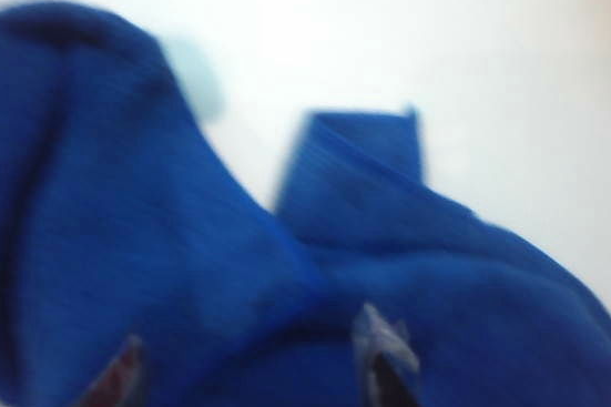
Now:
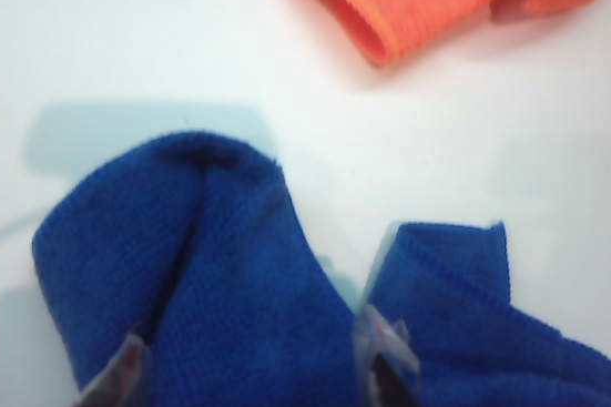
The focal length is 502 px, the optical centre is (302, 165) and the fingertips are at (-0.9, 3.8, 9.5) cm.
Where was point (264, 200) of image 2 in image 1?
[143, 82]
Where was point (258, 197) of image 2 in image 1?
[136, 79]
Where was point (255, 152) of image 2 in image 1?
[126, 25]
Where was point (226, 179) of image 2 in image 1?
[93, 57]
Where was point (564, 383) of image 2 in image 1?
[479, 261]
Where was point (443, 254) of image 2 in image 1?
[354, 140]
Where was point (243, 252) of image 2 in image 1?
[121, 140]
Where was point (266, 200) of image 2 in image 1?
[145, 81]
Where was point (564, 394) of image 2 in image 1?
[480, 272]
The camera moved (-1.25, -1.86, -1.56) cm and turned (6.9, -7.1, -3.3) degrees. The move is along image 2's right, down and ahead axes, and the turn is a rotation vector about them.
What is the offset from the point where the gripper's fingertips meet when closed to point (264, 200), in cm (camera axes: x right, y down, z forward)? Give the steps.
Same point in image 1: (143, 82)
Lens distortion: small
Corrected for the turn = (143, 82) rotated by (-6.9, 7.1, 3.3) degrees = (214, 138)
Disparity in y = 138 - 200 = -62 px
Pixels from centre = 138 - 165 = -27 px
Depth = (focal length * move down - pixels from centre * move ahead) / disparity = (502 * (-1.86) - (-27) * (-1.56)) / (-62) = (-933.72 - 42.12) / (-62) = -975.84 / (-62) = 15.7 cm
Right of the camera = (x - centre x) * depth / focal length = (264 - 302) * 15.7 / 502 = -1.2 cm
Down from the camera = (y - centre y) * depth / focal length = (200 - 165) * 15.7 / 502 = 1.1 cm
Offset = (right, down, depth) - fingertips = (-1.2, 1.1, 15.7) - (-0.9, 3.8, 9.5) = (-0.3, -2.7, 6.2) cm
Between the fingers? no
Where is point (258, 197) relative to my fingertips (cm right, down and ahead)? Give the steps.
Same point in image 1: (136, 79)
Lens distortion: small
Corrected for the turn = (136, 79) rotated by (-6.9, 7.1, 3.3) degrees = (208, 135)
Disparity in y = 135 - 197 = -62 px
Pixels from centre = 135 - 165 = -30 px
Depth = (focal length * move down - pixels from centre * move ahead) / disparity = (502 * (-1.86) - (-30) * (-1.56)) / (-62) = (-933.72 - 46.8) / (-62) = -980.52 / (-62) = 15.8 cm
Right of the camera = (x - centre x) * depth / focal length = (258 - 302) * 15.8 / 502 = -1.4 cm
Down from the camera = (y - centre y) * depth / focal length = (197 - 165) * 15.8 / 502 = 1.0 cm
Offset = (right, down, depth) - fingertips = (-1.4, 1.0, 15.8) - (-0.9, 3.8, 9.5) = (-0.5, -2.8, 6.3) cm
Between the fingers? no
